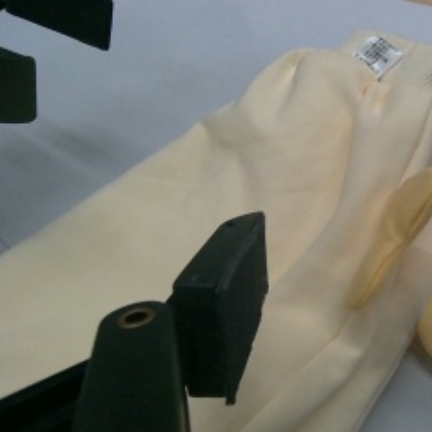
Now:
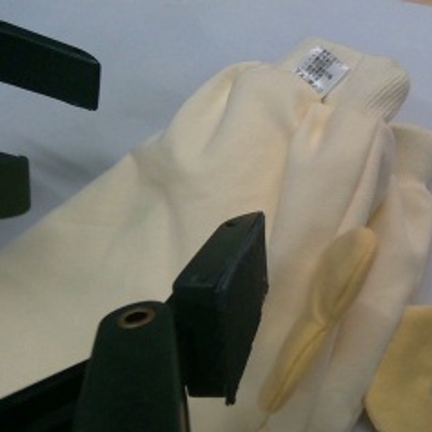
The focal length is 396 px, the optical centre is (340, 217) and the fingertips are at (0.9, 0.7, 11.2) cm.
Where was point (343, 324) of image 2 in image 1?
[403, 260]
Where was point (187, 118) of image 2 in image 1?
[259, 91]
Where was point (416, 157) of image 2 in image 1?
out of view
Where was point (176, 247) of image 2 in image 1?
[251, 197]
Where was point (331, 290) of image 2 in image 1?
[407, 214]
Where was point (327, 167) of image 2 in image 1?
[391, 129]
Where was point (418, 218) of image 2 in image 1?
out of view
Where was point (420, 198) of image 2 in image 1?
out of view
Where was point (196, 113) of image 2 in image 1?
[266, 86]
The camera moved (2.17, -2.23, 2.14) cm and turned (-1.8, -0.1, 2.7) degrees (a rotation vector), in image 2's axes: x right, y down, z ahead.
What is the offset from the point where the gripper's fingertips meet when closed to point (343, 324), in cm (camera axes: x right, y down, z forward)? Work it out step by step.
Same point in image 1: (403, 260)
Lens distortion: small
Corrected for the turn = (403, 260) rotated by (1.8, 0.1, -2.7) degrees = (405, 244)
Shift in y = 244 - 324 = -80 px
Pixels from centre = 244 - 217 = 27 px
Depth = (focal length · move down - pixels from centre · move ahead) / shift = (396 · (-2.23) - 27 · 2.14) / (-80) = (-883.08 - 57.78) / (-80) = -940.86 / (-80) = 11.8 cm
Right of the camera = (x - centre x) · depth / focal length = (343 - 340) · 11.8 / 396 = 0.1 cm
Down from the camera = (y - centre y) · depth / focal length = (324 - 217) · 11.8 / 396 = 3.2 cm
From the fingertips = (right, down, depth) - fingertips = (0.1, 3.2, 11.8) - (0.9, 0.7, 11.2) = (-0.8, 2.5, 0.6) cm
If I closed now, would that point be between the fingertips? no
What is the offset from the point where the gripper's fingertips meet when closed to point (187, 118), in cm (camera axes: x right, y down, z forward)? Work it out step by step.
Same point in image 1: (259, 91)
Lens distortion: small
Corrected for the turn = (259, 91) rotated by (1.8, 0.1, -2.7) degrees = (253, 81)
Shift in x = 253 - 187 = 66 px
Pixels from centre = 253 - 340 = -87 px
Depth = (focal length · move right - pixels from centre · move ahead) / shift = (396 · 2.17 - (-87) · 2.14) / 66 = (859.32 - (-186.18)) / 66 = 1045.5 / 66 = 15.8 cm
Right of the camera = (x - centre x) · depth / focal length = (187 - 340) · 15.8 / 396 = -6.1 cm
Down from the camera = (y - centre y) · depth / focal length = (118 - 217) · 15.8 / 396 = -4.0 cm
From the fingertips = (right, down, depth) - fingertips = (-6.1, -4.0, 15.8) - (0.9, 0.7, 11.2) = (-7.0, -4.7, 4.6) cm
If I closed now, would that point be between the fingertips? no
